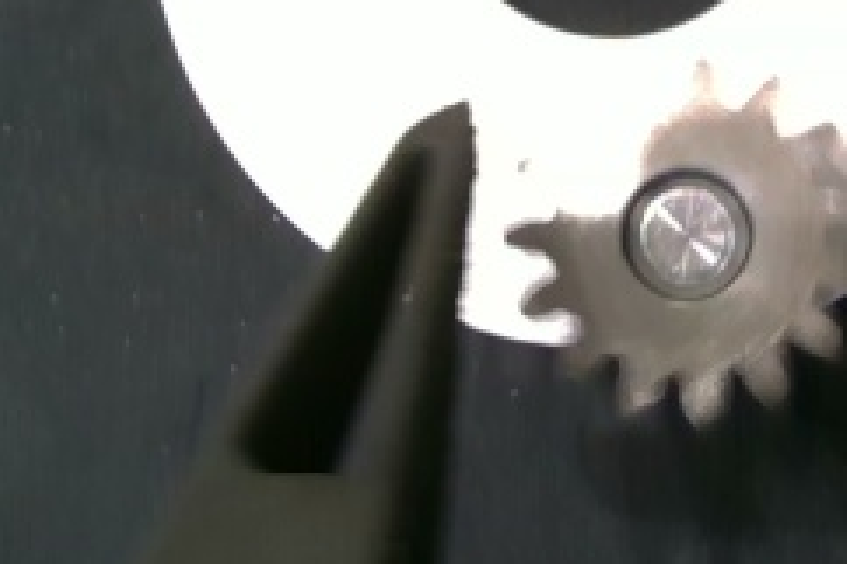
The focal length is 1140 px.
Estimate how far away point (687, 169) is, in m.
0.13
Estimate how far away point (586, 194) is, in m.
0.13
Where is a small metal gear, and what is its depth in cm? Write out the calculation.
Location: (701, 278)
Opposite edges: (581, 373), (835, 153)
Span in pixels = sqrt((835 - 581)^2 + (373 - 153)^2) = 336 px
Actual span: about 4.0 cm
Depth = focal length * actual span / span in pixels = 1140 * 4.0 / 336 = 13.6 cm
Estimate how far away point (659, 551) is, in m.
0.17
